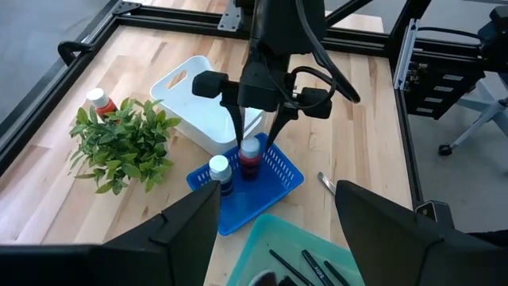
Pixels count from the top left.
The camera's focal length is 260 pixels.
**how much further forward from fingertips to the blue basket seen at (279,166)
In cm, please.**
30.7 centimetres or so.

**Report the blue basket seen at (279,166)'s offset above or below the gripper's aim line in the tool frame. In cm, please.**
Go 12.9 centimetres down.

